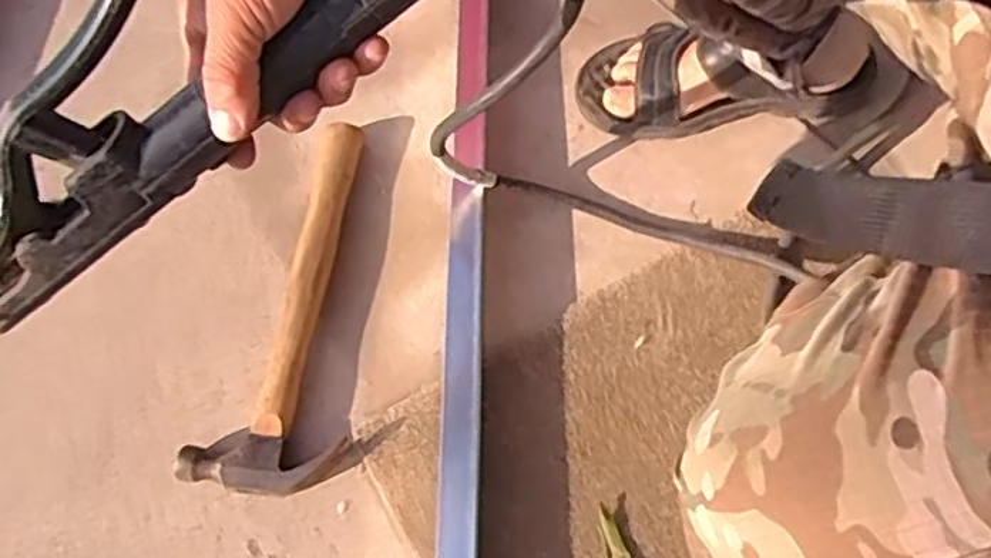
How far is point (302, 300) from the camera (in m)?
0.68
